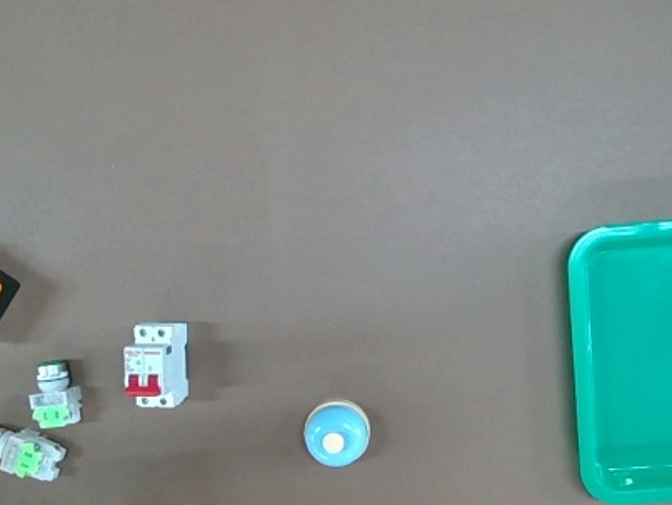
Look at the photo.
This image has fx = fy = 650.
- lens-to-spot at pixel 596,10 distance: 597 mm.
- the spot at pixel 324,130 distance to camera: 628 mm.
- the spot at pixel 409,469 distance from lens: 623 mm.
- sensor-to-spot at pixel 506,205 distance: 609 mm.
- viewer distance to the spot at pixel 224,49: 638 mm.
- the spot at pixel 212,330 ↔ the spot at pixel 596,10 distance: 473 mm.
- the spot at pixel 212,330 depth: 644 mm.
